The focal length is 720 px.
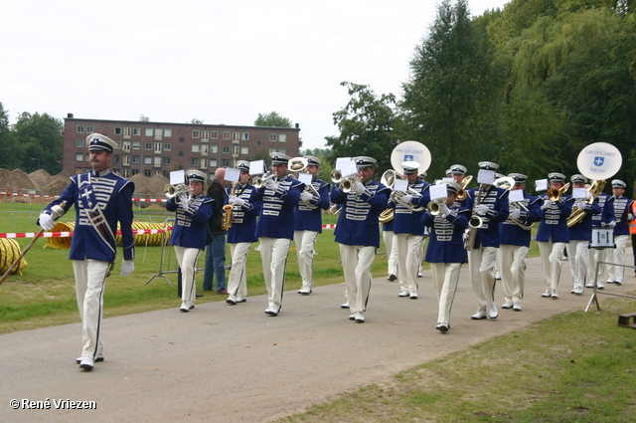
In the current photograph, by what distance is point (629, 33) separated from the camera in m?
44.0

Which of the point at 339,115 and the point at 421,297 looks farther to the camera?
the point at 339,115

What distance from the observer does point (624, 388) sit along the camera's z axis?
723 cm

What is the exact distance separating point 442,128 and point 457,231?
3516 cm

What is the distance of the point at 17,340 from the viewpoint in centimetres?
856

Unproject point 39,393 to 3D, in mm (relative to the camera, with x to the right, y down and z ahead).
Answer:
(-2458, 1604, 6355)

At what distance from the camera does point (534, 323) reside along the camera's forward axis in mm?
11008

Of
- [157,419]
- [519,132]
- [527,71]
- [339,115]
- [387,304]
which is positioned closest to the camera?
[157,419]

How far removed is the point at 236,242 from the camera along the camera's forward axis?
12.3 meters

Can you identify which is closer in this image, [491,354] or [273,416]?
[273,416]

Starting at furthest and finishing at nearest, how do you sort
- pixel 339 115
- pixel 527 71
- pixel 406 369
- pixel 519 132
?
1. pixel 339 115
2. pixel 527 71
3. pixel 519 132
4. pixel 406 369

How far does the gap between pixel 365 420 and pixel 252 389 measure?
4.25ft

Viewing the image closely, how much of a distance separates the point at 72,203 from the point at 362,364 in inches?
142

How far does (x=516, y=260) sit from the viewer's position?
12531mm

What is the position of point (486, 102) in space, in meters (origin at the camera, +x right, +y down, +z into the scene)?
(10.59, -6.87, 45.31)

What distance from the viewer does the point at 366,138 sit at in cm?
7031

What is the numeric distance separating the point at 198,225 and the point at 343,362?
430 centimetres

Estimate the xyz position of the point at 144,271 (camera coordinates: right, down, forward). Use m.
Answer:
(-3.94, 1.35, 16.38)

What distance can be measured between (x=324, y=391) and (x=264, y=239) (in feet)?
16.1

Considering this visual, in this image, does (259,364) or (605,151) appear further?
(605,151)

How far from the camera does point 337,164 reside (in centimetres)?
1034

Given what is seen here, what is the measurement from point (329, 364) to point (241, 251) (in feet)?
15.6

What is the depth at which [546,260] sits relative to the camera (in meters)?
14.5
